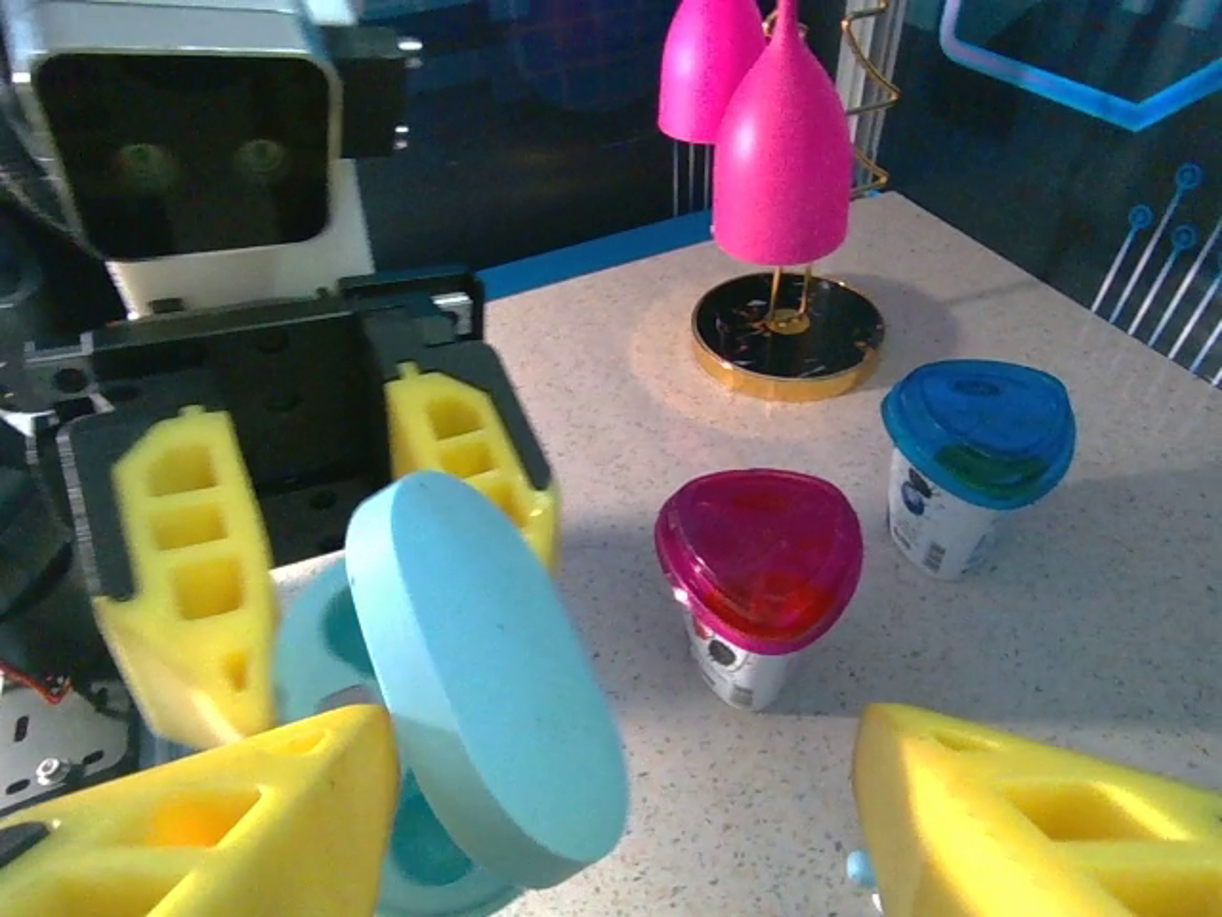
What's the range from the camera to the blue-lidded cup at (976,449)? Roughly is fine. Reply in plain English.
Answer: The camera is 38 cm from the blue-lidded cup at (976,449).
is the pink-lidded cup at (758,564) thinner than 20 cm across
Write 1 for yes and 0 for no.
Answer: 1
narrower than 7 cm, the blue-lidded cup at (976,449)? Write 1 for yes and 0 for no.
Answer: 0
Looking at this photo, what's the depth of the pink-lidded cup at (758,564)? Roughly is fine. Reply in plain English.
Answer: About 33 cm.
